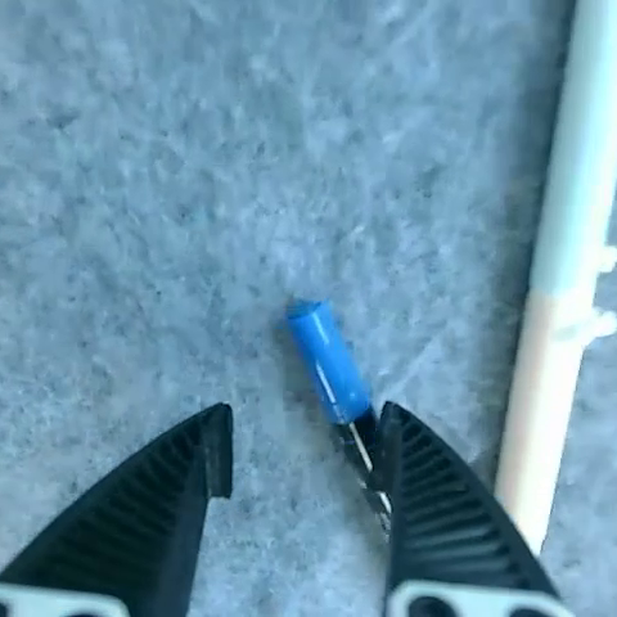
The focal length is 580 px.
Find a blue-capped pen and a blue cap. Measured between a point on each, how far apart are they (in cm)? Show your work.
Blue-capped pen: at (329, 360), depth ≈ 11.7 cm
Blue cap: at (341, 386), depth ≈ 11.9 cm
Offset in the image plane ≈ 0.6 cm
Depth offset = 11.9 − 11.7 = 0.2 cm
Straight-line distance = √(offset in the image plane² + depth offset²) = √(0.6² + 0.2²) = 0.6 cm
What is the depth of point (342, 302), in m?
0.121
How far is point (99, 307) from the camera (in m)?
0.120
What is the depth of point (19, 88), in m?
0.108
